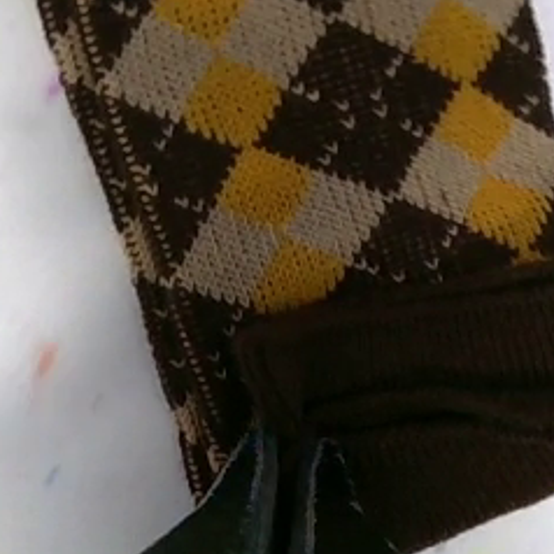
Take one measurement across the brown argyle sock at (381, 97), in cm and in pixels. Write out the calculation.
Real size ≈ 7.8 cm
Edges: (106, 192), (537, 44)
Size in pixels = √((537 - 106)² + (192 - 44)²) = 456 px
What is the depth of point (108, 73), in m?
0.133
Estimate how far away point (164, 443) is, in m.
0.152
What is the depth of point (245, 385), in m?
0.145
